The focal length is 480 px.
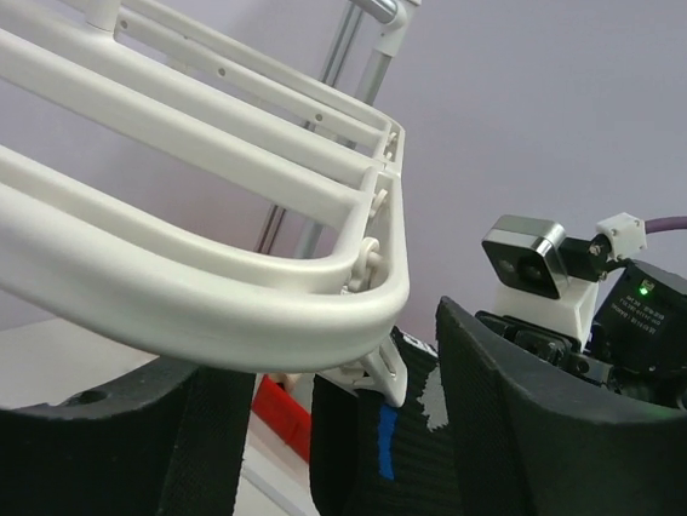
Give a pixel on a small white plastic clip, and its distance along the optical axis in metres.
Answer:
[375,370], 0.149 metres

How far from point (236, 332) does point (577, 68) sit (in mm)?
830

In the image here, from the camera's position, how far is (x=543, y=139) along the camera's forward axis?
78.2 cm

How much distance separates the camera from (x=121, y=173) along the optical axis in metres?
0.713

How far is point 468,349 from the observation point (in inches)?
4.14

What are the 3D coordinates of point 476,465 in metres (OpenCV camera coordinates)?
(0.028, 0.043, 0.099)

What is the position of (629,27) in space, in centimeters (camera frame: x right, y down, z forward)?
(43.4, -35.1, 70.0)

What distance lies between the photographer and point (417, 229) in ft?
3.029

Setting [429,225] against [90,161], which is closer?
[90,161]

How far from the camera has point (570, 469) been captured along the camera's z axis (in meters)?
0.057

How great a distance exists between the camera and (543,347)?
23.7 centimetres

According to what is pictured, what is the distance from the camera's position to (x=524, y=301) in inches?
10.53

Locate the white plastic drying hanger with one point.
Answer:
[200,302]

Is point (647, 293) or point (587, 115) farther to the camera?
point (587, 115)

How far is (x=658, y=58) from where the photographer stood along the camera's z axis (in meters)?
0.688

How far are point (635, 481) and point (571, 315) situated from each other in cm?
21.9

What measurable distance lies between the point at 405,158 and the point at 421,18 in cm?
25.5

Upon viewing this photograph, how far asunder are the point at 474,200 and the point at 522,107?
0.178 meters

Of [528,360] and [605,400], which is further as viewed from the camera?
[528,360]
